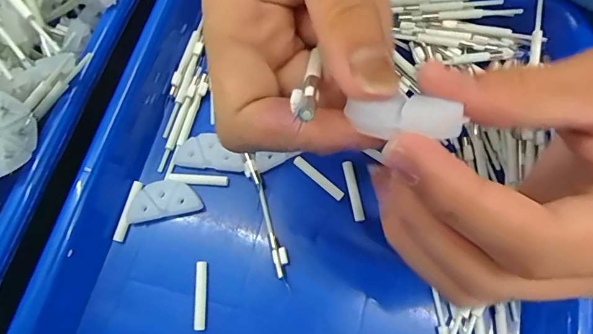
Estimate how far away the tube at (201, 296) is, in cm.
20.9
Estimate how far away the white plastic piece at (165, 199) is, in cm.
22.5
